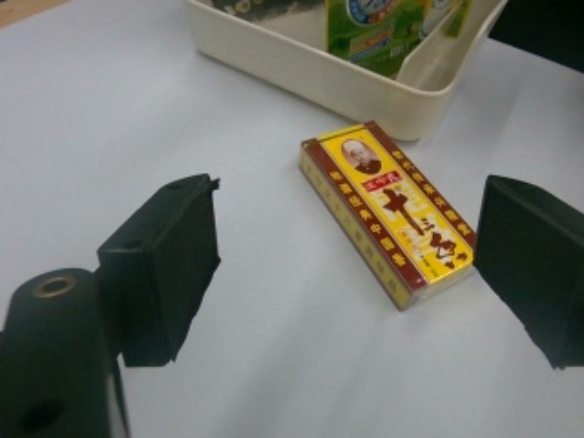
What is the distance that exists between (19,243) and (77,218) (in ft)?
0.099

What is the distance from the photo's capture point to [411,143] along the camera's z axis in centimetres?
29.8

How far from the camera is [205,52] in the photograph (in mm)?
331

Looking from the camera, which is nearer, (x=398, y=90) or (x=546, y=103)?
(x=398, y=90)

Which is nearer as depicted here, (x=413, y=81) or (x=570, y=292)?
(x=570, y=292)

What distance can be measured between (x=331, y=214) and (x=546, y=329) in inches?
6.90

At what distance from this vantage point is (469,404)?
0.185 m

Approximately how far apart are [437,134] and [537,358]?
0.585 ft

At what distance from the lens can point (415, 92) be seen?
25.0 centimetres

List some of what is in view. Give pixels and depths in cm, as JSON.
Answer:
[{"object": "yellow box", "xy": [389, 210], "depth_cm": 22.6}]

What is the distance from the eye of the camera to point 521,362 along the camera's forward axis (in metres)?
0.200

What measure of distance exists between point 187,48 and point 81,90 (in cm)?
9.5

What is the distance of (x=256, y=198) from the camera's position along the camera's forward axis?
25.4 cm

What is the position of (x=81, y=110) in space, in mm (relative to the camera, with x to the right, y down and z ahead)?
(-148, -77, 291)

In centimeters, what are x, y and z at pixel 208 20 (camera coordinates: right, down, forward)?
(-6.2, -14.9, 30.1)

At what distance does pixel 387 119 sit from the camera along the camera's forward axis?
277 mm

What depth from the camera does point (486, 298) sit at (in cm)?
22.1

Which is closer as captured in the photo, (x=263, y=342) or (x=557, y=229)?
(x=557, y=229)
